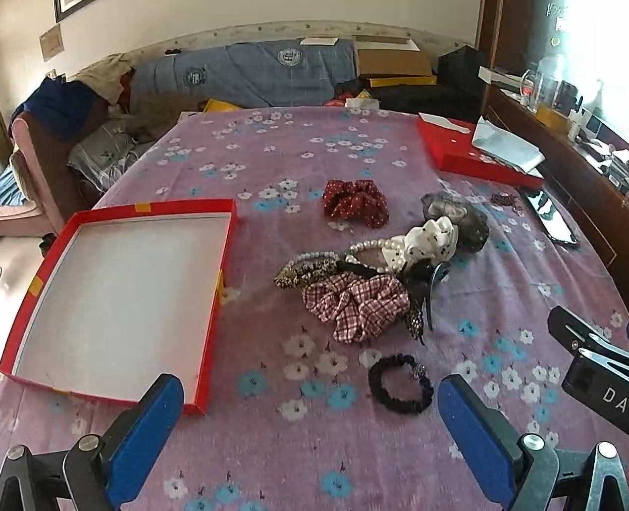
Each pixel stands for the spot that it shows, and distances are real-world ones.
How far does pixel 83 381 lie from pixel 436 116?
31.90 inches

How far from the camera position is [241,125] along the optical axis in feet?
2.135

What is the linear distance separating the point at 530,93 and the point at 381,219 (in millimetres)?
883

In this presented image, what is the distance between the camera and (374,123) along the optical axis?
0.661 meters

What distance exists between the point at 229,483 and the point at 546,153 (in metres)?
1.000

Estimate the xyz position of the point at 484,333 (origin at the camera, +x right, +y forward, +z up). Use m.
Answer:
(0.177, 0.275, -0.077)

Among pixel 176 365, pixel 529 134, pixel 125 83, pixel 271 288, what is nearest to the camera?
pixel 176 365

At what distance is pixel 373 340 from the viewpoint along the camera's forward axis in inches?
10.68

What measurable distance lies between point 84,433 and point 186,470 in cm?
11.1

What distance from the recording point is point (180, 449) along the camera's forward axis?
0.623 feet

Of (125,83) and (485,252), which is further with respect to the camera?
(125,83)

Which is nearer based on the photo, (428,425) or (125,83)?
(428,425)

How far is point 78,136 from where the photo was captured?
1.329m

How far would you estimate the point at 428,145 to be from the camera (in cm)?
57.4

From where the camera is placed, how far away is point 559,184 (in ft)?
2.008

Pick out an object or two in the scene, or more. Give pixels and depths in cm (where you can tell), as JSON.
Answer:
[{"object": "black beaded bracelet", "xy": [400, 391]}, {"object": "white pearl bracelet", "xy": [365, 247]}, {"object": "plaid fabric scrunchie", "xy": [355, 307], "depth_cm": 26.9}]

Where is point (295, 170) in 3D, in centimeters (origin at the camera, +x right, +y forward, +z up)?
(-3.0, 49.1, 14.2)

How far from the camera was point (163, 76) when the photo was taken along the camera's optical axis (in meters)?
1.510
